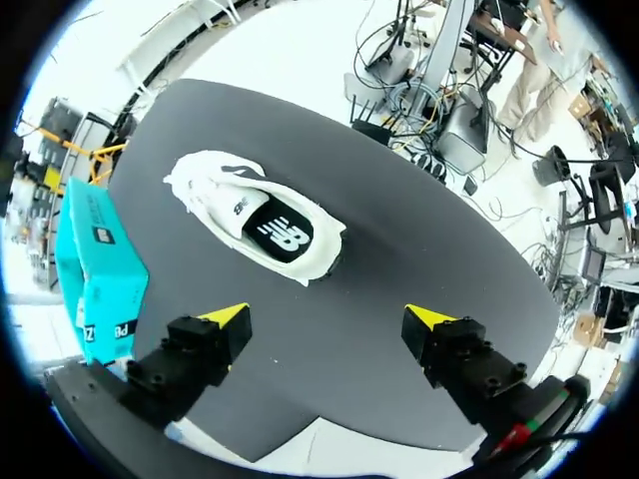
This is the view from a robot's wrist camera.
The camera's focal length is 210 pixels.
How far is the spot at pixel (346,66) located from the spot at pixel (373,380) in centimeters? Roughly is fine. Just the number.
Answer:
171
Distance of the spot at pixel (159,268) relative to the spot at pixel (310,307) in centimeters? Roughly is fine. Just the number.
Answer:
29
how far away is the spot at pixel (346,66) from the camera in this shot
In centimeters, please. Roughly is fine. Just the number.
Answer:
118
Which is closer: the spot at pixel (373,380), the spot at pixel (159,268)?
Answer:
spot at pixel (373,380)
